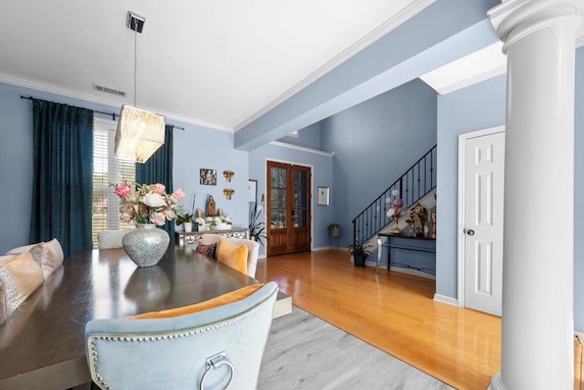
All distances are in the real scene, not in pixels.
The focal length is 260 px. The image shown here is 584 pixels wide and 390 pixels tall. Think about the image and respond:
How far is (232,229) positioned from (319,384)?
3.12 m

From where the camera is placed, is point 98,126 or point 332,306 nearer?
point 332,306

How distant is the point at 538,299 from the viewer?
1.35m

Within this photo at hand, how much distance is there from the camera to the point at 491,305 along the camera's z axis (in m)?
2.73

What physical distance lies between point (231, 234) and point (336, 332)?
2.62 meters

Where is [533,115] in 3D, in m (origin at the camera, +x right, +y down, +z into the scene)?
(1.27, -0.41, 1.40)

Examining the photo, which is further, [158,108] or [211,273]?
[158,108]

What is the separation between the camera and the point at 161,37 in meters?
2.34

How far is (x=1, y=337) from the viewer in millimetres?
755

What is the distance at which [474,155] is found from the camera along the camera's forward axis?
115 inches

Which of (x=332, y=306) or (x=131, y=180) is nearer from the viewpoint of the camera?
(x=332, y=306)

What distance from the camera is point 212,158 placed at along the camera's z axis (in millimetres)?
4684

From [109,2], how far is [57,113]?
2182mm

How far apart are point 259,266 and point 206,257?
3.04 m

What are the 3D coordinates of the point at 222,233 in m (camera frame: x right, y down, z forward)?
(-1.19, 0.65, 4.32)

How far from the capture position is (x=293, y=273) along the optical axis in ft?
14.6

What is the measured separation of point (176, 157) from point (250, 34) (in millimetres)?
2619

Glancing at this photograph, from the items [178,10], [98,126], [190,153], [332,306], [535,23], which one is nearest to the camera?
[535,23]

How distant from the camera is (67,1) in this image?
1.93 metres

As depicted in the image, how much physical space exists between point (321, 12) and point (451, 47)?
1.00 m

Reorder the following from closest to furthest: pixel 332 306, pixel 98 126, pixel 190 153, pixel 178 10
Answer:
pixel 178 10
pixel 332 306
pixel 98 126
pixel 190 153

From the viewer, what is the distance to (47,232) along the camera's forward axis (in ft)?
10.4

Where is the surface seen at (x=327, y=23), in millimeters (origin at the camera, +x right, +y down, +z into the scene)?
(284, -1402, 2178)
